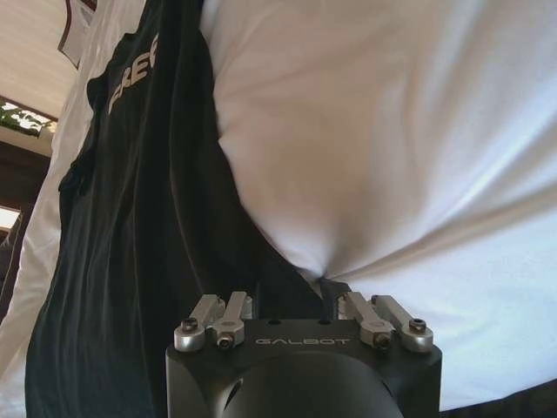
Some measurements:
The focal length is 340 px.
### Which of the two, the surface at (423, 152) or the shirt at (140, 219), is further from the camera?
the shirt at (140, 219)

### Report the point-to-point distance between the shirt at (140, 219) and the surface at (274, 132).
147 mm

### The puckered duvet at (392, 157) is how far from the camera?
166 mm

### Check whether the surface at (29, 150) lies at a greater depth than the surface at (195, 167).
yes

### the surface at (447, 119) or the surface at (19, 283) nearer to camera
the surface at (447, 119)

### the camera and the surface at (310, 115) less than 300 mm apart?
yes

